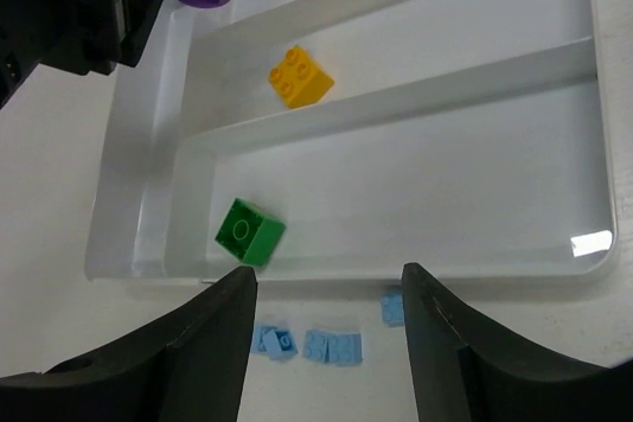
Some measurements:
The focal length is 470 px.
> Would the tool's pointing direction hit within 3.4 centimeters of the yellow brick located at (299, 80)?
no
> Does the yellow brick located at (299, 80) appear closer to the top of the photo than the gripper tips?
Yes.
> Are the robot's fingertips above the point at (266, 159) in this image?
No.
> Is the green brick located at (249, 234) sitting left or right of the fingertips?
Looks like left.
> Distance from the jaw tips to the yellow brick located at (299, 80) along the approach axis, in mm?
About 178 millimeters along the axis.
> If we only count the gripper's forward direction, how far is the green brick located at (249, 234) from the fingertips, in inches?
Looks like 3.8 inches.
